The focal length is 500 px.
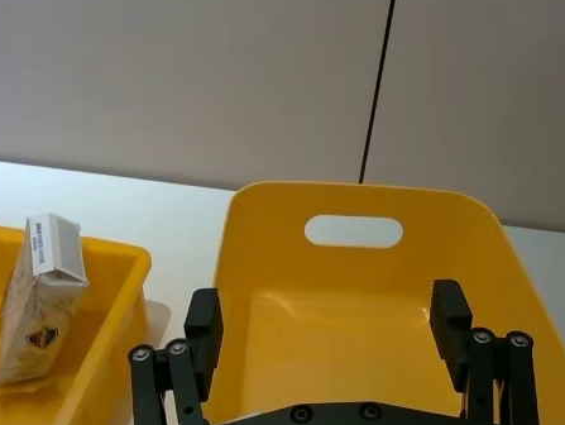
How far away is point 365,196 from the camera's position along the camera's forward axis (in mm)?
387

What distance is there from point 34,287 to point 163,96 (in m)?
0.26

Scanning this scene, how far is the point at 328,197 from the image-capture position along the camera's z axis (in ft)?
1.27

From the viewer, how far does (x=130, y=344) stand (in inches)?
14.44

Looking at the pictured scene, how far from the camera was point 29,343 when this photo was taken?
0.33 metres

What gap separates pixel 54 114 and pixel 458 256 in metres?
0.43

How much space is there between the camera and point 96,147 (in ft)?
1.82

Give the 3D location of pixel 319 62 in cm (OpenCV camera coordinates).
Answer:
(3.4, -13.9, 46.3)

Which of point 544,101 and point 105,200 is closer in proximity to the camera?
point 544,101

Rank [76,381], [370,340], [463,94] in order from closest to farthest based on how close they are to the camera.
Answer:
[76,381] → [370,340] → [463,94]

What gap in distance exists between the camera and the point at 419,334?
421mm

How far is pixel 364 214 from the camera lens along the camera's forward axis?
0.40 metres

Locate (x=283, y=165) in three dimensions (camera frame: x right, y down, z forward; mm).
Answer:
(2, -51, 542)

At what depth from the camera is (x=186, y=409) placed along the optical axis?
0.13m

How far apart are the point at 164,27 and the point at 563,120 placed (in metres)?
0.38

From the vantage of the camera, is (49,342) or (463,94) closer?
(49,342)

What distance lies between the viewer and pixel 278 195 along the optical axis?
385mm

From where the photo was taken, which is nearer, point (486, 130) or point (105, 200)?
point (486, 130)

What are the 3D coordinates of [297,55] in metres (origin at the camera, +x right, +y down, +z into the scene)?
(0.014, -0.145, 0.461)

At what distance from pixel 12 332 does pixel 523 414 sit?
1.039ft

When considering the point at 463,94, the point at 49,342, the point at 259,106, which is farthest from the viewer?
the point at 259,106

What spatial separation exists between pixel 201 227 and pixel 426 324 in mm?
240

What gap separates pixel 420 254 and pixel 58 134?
1.319 feet
